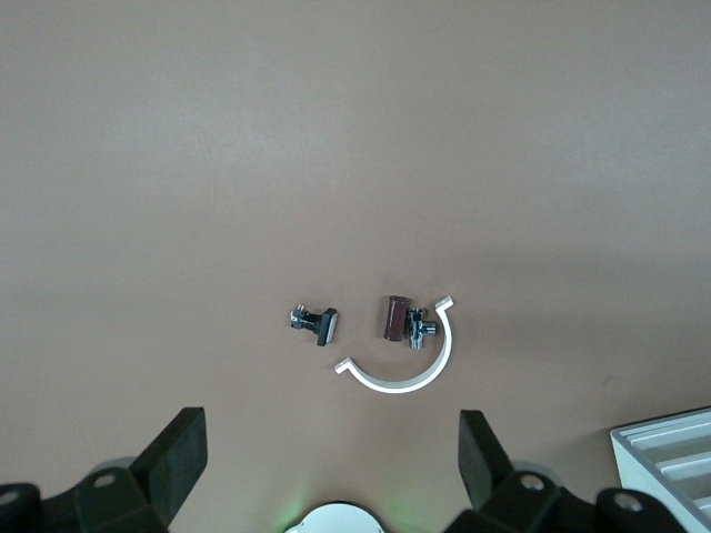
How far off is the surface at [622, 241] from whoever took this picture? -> 59.7cm, roughly.
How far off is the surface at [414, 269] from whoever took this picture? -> 62.0cm, roughly.
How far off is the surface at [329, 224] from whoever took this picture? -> 61.5cm, roughly.
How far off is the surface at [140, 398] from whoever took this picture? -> 68.3cm, roughly.
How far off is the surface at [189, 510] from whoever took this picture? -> 71.6cm, roughly.
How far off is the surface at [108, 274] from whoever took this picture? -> 64.6cm, roughly.
